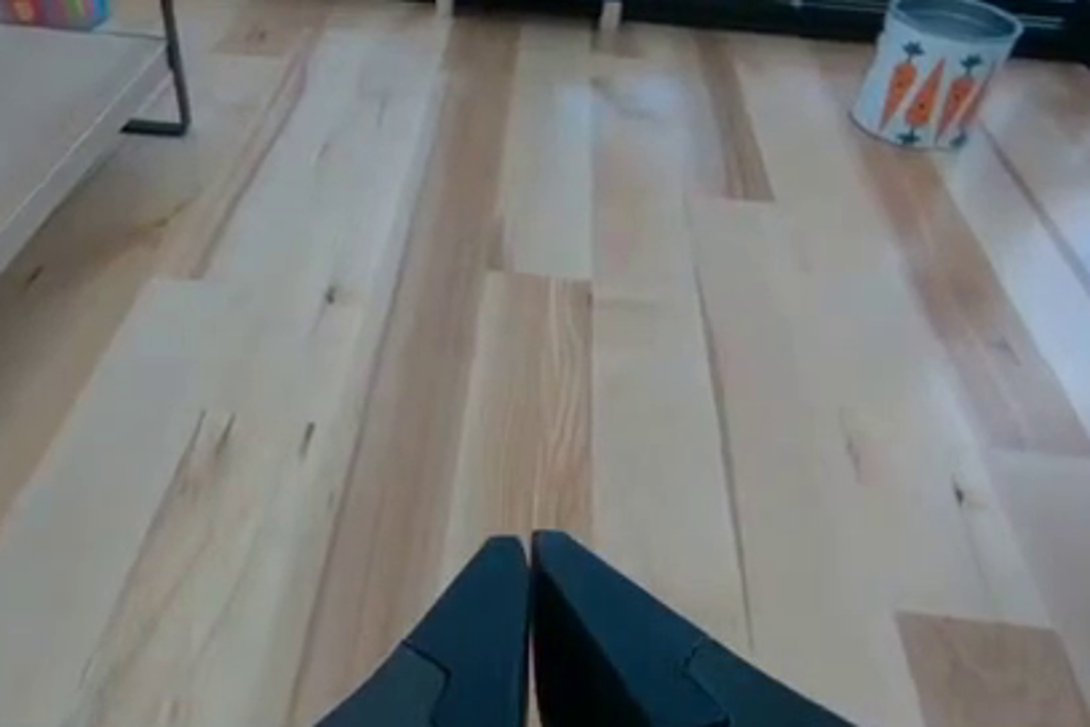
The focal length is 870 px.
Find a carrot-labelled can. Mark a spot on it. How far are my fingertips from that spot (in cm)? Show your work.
Where the fingertips would meet: at (524, 571), depth ≈ 11.0 cm
Carrot-labelled can: at (939, 65), depth ≈ 42.1 cm
Ahead = object depth - fingertip depth = 42.1 - 11.0 = 31.1 cm
Right of the fingertips ≈ 23.3 cm
Down from the fingertips ≈ -19.3 cm
Distance = sqrt(ahead^2 + right^2 + down^2) = sqrt(31.1^2 + 23.3^2 + (-19.3)^2) = 43.4 cm
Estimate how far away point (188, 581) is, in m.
0.240
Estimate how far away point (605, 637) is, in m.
0.076
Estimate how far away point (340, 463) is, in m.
0.274
